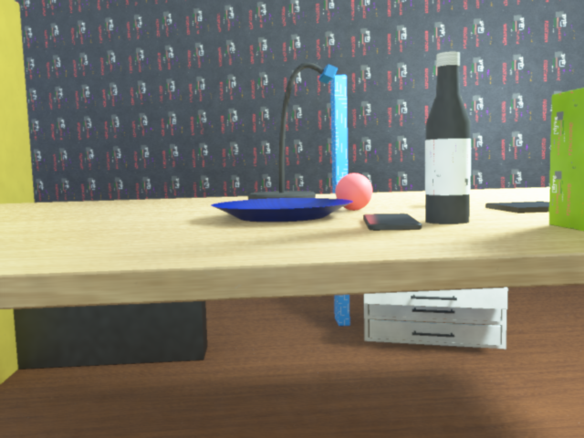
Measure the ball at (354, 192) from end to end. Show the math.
True size: about 6.3 cm
Edge pixels: (341, 178), (366, 204)
Size in the image = sqrt((366 - 341)^2 + (204 - 178)^2) = 36 px
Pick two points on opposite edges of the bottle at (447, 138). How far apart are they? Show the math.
True size: about 5.8 cm
Edge pixels: (425, 138), (470, 138)
Size in the image = 470 - 425 = 45 px
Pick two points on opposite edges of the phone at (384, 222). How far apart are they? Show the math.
True size: about 6.9 cm
Edge pixels: (365, 222), (419, 222)
Size in the image = 419 - 365 = 54 px
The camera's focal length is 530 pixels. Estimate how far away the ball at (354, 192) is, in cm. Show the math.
Depth = focal length * true size / size in the image = 530 * 6.3 / 36 = 92.8 cm
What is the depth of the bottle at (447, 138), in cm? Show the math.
Depth = focal length * true size / size in the image = 530 * 5.8 / 45 = 68.3 cm
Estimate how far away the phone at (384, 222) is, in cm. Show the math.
Depth = focal length * true size / size in the image = 530 * 6.9 / 54 = 67.7 cm
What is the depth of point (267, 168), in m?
4.277
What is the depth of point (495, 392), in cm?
167.0
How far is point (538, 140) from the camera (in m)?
3.771
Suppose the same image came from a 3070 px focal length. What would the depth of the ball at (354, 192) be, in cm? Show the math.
Depth = focal length * true size / size in the image = 3070 * 6.3 / 36 = 537.2 cm
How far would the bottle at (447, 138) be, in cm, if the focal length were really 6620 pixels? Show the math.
Depth = focal length * true size / size in the image = 6620 * 5.8 / 45 = 853.2 cm
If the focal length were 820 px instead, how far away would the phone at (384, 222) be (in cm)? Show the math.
Depth = focal length * true size / size in the image = 820 * 6.9 / 54 = 104.8 cm
